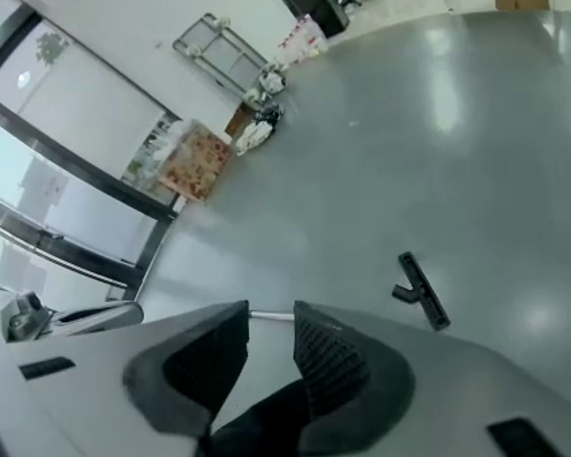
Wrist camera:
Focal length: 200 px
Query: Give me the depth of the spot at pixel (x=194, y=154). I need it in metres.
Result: 1.634 metres
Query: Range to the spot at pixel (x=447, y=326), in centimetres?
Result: 47.9 centimetres
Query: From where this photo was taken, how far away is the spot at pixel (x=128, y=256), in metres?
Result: 1.797 metres
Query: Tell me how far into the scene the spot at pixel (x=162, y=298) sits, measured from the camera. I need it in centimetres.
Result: 153.8 centimetres
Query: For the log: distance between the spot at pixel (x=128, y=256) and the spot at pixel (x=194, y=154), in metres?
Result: 1.283 metres
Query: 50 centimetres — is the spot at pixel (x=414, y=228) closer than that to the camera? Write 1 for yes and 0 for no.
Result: 0
